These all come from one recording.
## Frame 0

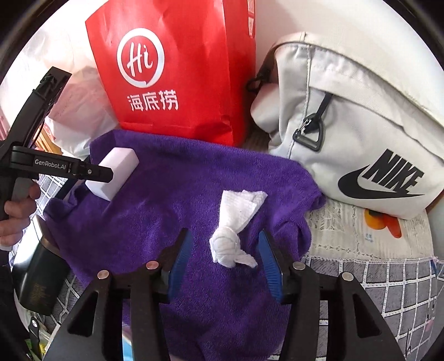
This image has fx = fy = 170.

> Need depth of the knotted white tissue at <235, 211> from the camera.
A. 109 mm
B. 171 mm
B
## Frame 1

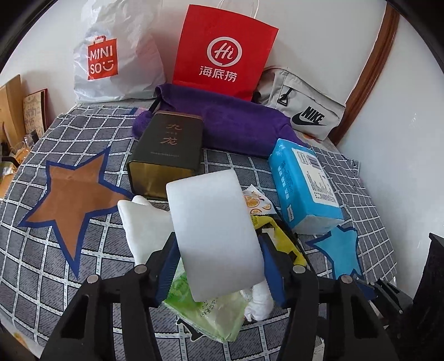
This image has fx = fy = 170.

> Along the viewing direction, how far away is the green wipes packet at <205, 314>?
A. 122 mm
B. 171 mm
A
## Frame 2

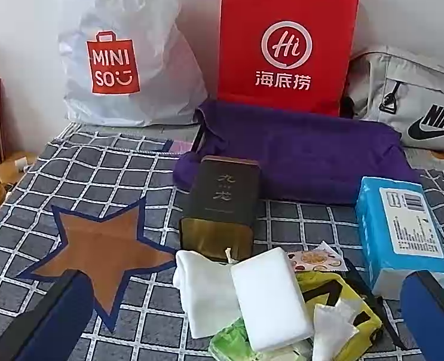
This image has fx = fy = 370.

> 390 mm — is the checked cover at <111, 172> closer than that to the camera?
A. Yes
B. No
B
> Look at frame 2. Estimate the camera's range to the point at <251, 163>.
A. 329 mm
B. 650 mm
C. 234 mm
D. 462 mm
D
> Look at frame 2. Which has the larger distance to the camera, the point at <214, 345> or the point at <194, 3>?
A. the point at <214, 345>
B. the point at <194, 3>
B
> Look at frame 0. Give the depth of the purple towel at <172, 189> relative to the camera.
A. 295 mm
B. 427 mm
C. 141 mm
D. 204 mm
D
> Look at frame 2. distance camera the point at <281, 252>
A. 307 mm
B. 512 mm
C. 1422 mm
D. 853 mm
A
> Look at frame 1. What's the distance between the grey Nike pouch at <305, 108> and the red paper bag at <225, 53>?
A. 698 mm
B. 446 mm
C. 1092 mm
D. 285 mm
D
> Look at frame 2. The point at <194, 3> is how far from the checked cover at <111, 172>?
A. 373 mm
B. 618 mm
A
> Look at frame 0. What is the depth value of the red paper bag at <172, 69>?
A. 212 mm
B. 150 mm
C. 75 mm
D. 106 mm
B
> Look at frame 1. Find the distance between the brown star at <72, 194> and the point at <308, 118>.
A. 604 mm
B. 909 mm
A
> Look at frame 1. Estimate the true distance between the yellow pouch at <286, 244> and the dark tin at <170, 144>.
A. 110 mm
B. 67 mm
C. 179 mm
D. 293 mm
C
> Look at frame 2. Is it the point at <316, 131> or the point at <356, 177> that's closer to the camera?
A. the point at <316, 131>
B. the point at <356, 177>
B
